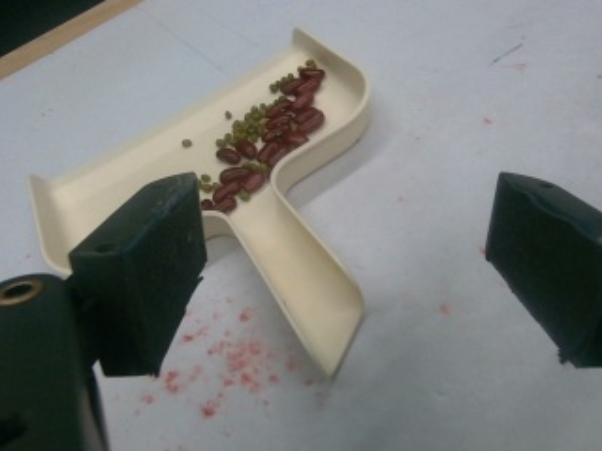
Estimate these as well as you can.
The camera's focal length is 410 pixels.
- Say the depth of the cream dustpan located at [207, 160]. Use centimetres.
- It's roughly 22.5 cm from the lens.
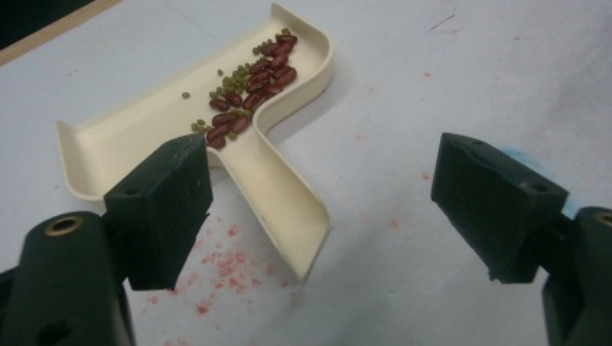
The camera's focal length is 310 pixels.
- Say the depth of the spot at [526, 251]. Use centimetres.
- It's roughly 7.4 cm from the lens.
